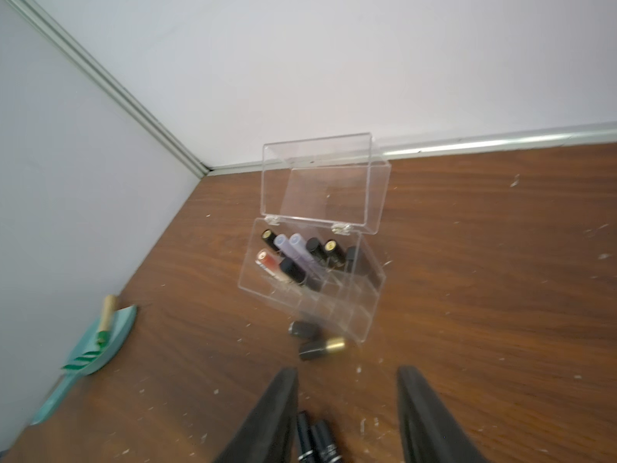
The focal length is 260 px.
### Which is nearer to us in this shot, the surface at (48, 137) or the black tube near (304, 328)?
the black tube near (304, 328)

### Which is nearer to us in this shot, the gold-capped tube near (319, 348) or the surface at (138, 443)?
the gold-capped tube near (319, 348)

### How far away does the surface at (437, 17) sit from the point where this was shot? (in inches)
roughly 11.7 in

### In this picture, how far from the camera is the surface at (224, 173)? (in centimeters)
roughly 79.2 cm

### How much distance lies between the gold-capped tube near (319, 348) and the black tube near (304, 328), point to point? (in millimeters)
roughly 39 mm

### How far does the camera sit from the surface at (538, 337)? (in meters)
roughly 0.230 m

